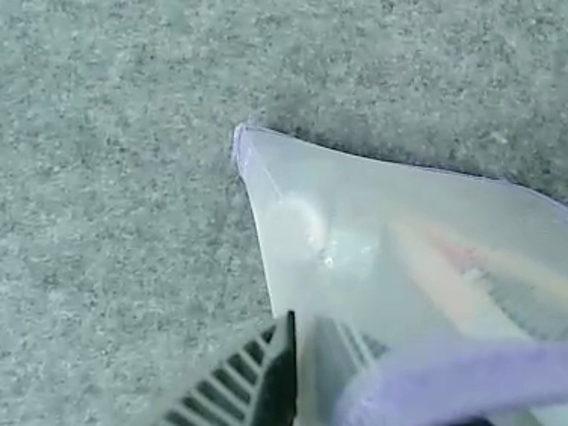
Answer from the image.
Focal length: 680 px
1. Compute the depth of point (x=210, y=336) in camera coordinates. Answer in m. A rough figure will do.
0.29 meters
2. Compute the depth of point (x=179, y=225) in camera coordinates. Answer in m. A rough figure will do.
0.30 meters
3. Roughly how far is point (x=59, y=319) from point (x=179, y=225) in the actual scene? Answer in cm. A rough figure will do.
6 centimeters
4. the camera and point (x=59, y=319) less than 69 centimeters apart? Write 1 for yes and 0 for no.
1
